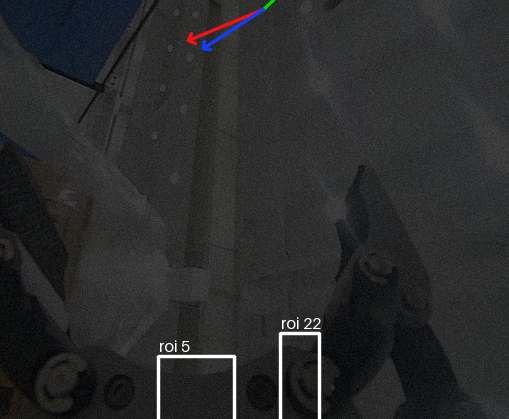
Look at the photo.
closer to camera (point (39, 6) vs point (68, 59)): point (39, 6)
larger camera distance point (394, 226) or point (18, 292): point (394, 226)
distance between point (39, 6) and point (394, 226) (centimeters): 292.0
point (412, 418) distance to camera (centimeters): 8.0
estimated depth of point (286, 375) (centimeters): 6.8
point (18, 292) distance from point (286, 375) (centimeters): 5.9
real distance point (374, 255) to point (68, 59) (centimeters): 321.1
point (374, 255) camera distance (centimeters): 9.4
